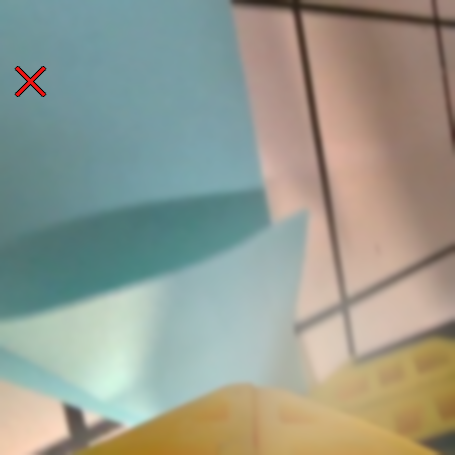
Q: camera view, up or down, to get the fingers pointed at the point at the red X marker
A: up
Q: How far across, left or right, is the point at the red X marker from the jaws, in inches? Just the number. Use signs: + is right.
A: -1.8
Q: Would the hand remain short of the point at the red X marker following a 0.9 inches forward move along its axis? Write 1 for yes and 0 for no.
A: 1
